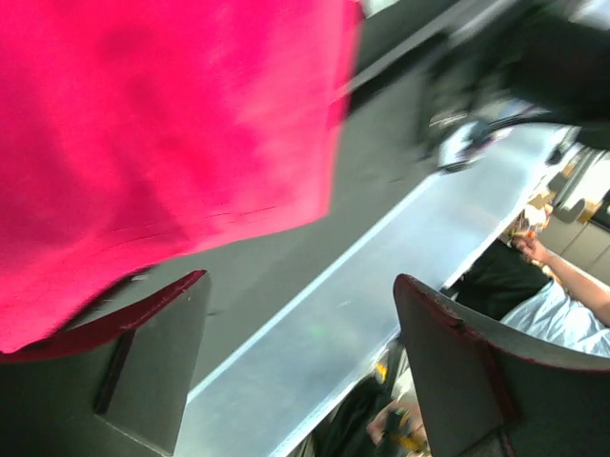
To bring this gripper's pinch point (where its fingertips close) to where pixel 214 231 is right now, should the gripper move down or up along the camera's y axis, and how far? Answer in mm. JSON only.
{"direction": "up", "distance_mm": 19}

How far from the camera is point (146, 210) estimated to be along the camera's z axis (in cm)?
14.2

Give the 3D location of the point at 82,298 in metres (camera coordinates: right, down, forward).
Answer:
(-0.092, 0.027, 0.151)

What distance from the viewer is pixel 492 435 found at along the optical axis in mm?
74

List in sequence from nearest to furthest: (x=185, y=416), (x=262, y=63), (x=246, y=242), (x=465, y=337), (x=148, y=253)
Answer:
(x=465, y=337)
(x=262, y=63)
(x=148, y=253)
(x=246, y=242)
(x=185, y=416)

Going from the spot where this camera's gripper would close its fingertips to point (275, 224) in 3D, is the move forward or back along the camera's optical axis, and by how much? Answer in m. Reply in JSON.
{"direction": "forward", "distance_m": 0.039}

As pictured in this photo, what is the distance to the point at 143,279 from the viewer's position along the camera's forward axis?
0.168 meters

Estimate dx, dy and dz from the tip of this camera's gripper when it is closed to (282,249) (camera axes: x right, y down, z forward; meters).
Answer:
(-0.013, -0.008, 0.082)

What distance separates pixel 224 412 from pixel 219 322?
13.6 centimetres

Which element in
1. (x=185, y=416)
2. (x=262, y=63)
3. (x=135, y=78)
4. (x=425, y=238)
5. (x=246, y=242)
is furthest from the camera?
(x=425, y=238)

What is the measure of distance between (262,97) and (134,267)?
3.47 inches

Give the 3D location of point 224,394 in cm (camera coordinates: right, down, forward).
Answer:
(-6.6, 13.1, 29.8)

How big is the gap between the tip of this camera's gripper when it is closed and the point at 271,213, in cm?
4.6

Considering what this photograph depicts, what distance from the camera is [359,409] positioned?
32.23 inches

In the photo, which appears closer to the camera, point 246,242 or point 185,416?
point 246,242

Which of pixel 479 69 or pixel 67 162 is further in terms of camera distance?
pixel 479 69

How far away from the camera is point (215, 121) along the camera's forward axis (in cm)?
13.8

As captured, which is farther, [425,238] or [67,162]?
[425,238]

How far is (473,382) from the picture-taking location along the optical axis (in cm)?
8.2

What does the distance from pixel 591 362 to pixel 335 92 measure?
139 millimetres

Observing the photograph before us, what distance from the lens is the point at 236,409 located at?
336 mm

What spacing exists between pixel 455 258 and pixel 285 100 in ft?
1.689

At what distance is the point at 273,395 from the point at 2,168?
336 millimetres

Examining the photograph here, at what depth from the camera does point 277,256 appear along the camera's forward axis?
0.232m

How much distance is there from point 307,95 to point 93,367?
0.127 m

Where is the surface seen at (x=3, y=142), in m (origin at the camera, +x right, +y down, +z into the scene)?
(-0.083, -0.025, 0.101)

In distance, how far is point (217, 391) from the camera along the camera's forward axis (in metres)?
0.286
